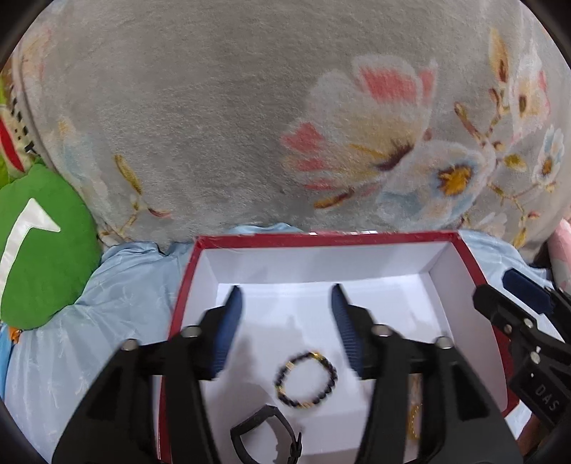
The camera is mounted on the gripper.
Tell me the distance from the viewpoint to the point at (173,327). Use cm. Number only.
15.3
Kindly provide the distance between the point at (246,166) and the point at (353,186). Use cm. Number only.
13.8
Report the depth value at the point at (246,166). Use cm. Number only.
25.3
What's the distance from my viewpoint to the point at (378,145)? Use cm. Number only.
22.5
